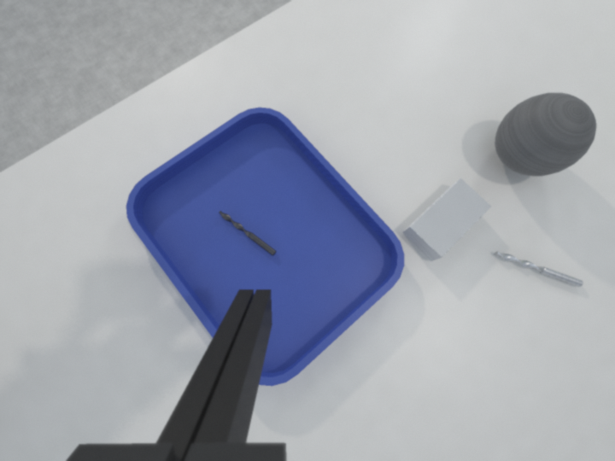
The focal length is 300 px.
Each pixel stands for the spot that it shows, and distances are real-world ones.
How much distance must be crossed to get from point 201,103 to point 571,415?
1.263 feet

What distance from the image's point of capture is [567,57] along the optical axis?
303 millimetres

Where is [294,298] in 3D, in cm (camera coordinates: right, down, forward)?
(-1.0, 5.2, 22.8)

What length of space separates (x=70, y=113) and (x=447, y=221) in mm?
1557

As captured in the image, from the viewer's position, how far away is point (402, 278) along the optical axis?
0.784 feet

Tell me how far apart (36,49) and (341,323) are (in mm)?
1850

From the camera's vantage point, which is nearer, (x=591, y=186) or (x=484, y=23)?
(x=591, y=186)

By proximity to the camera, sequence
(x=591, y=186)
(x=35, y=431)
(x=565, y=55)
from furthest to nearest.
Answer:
(x=565, y=55), (x=591, y=186), (x=35, y=431)

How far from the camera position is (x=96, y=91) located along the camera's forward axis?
1272mm

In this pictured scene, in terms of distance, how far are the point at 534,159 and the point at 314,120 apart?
0.18 metres

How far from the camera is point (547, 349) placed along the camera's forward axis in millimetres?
230

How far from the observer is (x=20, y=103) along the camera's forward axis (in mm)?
1243

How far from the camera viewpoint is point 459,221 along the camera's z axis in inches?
9.24

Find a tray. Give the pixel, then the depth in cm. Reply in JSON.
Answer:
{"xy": [283, 213], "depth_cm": 24.5}

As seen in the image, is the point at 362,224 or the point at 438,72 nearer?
the point at 362,224

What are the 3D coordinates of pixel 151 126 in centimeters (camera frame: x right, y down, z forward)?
(-13.7, -9.1, 26.4)

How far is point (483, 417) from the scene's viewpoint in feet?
0.71

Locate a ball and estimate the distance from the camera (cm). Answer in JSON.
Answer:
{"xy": [545, 134], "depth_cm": 21.5}

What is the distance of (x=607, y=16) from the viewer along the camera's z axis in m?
0.32
